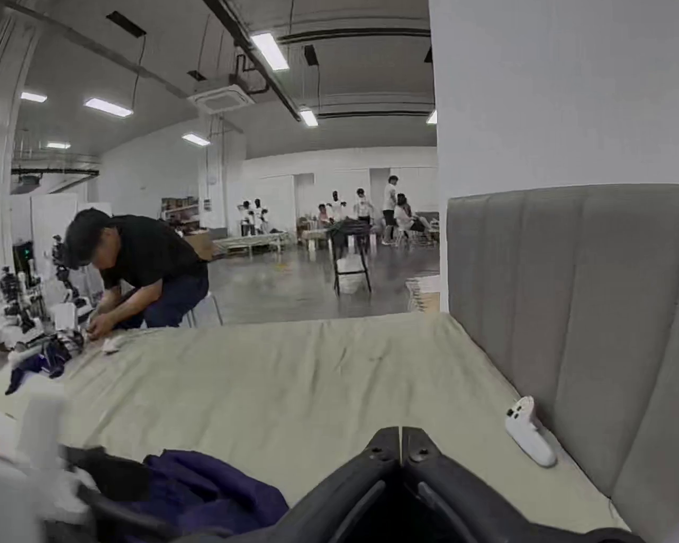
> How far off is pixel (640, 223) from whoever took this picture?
Around 0.19 meters.
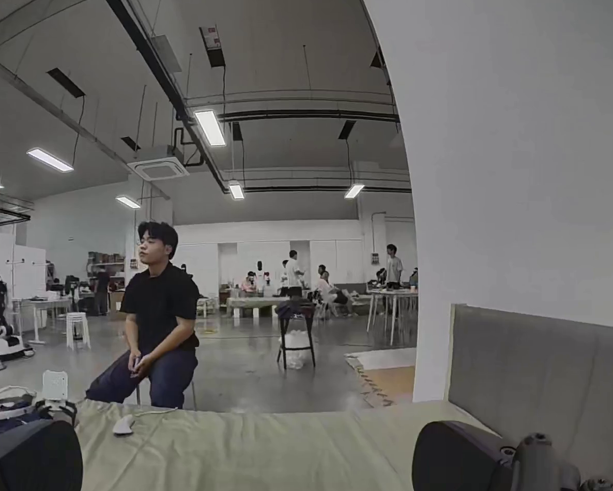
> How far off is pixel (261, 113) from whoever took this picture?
Around 4.71 meters.
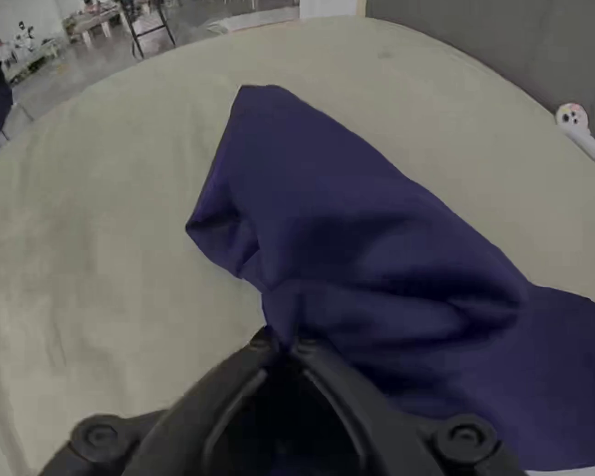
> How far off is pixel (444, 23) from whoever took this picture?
Around 0.39 meters.
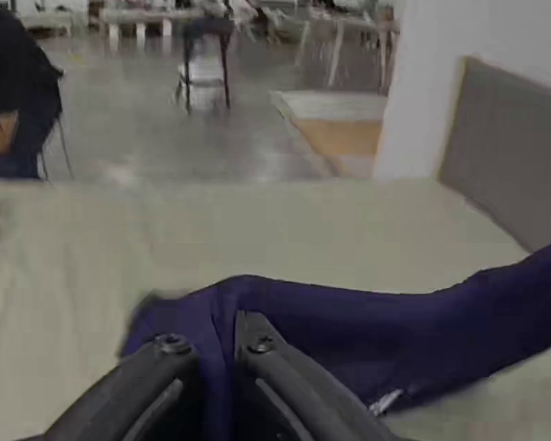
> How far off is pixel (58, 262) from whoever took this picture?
Around 0.65 meters.
